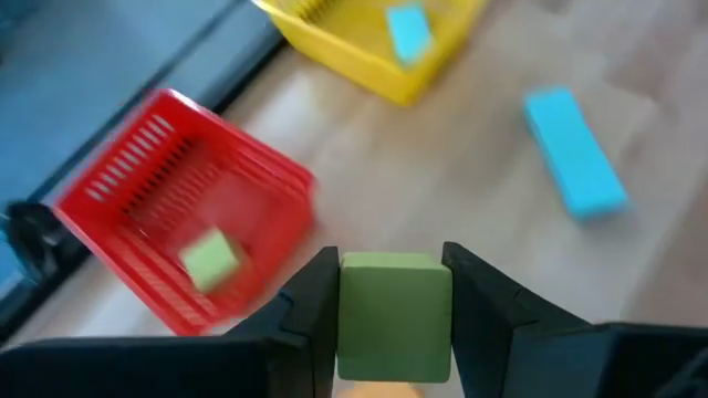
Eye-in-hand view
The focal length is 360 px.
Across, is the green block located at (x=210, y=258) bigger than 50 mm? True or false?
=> false
